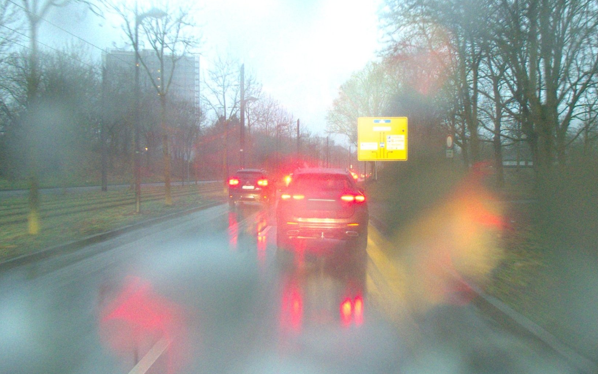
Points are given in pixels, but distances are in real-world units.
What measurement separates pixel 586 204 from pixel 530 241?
12.4 m

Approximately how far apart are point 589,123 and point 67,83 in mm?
33916

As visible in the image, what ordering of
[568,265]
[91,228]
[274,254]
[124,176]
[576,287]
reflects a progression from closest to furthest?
[576,287] → [568,265] → [274,254] → [91,228] → [124,176]

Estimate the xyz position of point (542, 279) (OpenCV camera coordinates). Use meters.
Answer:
(3.21, 1.16, 7.74)

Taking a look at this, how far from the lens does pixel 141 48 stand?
2234cm

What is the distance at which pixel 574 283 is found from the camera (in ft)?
24.1

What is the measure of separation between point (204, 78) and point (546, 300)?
30.5m

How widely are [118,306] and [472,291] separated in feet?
14.3

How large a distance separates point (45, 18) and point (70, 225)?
5.24 metres

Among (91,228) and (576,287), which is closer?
(576,287)

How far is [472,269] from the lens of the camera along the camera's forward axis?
8.42m

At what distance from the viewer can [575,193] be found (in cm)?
3227

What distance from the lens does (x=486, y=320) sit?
661 centimetres

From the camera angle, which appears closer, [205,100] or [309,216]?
[309,216]

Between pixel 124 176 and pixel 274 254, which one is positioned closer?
pixel 274 254

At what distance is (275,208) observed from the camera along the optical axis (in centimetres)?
1095

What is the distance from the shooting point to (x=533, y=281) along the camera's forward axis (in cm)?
770

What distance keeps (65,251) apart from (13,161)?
4655 centimetres

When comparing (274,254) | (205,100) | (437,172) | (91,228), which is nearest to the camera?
(274,254)

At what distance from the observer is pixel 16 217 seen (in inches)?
734

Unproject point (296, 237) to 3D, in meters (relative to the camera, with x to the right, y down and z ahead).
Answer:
(-0.06, 0.90, 11.02)

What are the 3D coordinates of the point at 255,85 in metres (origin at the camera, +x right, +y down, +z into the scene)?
(-2.61, -5.84, 35.53)

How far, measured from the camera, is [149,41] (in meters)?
22.2
